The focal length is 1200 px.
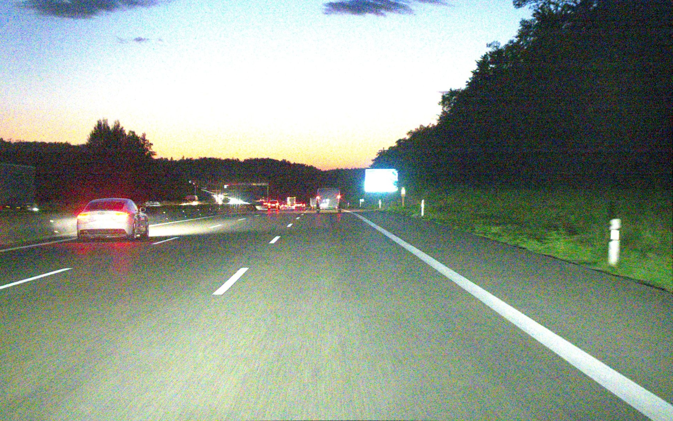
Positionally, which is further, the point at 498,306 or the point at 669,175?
the point at 669,175

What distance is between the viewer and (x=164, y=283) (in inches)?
764

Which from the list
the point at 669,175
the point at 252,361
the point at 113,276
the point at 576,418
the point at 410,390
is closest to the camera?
the point at 576,418

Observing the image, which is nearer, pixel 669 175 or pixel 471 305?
pixel 471 305

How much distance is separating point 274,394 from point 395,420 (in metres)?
1.33

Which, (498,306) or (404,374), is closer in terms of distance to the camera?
(404,374)

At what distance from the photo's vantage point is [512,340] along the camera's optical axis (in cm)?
1261

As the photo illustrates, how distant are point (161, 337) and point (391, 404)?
175 inches

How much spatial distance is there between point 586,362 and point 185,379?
3700 mm

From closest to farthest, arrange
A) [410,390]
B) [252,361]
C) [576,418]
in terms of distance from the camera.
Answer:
[576,418], [410,390], [252,361]

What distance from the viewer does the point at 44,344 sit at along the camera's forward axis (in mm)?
11855

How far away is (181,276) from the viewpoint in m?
21.6

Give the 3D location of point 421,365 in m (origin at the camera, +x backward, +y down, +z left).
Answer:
(-10.62, 1.40, -0.78)

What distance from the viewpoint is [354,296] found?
681 inches

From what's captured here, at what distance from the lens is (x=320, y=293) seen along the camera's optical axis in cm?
1804

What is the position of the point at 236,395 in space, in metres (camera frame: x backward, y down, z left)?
(-9.08, 1.42, 0.74)

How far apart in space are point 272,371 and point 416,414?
2087 millimetres

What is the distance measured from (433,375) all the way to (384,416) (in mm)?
1861

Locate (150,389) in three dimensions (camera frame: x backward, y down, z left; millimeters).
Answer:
(-9314, 1411, 1428)

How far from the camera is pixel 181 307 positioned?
51.5 ft

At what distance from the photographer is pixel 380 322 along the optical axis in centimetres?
1396

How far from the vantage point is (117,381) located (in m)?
9.60

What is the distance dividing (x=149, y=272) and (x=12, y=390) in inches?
522
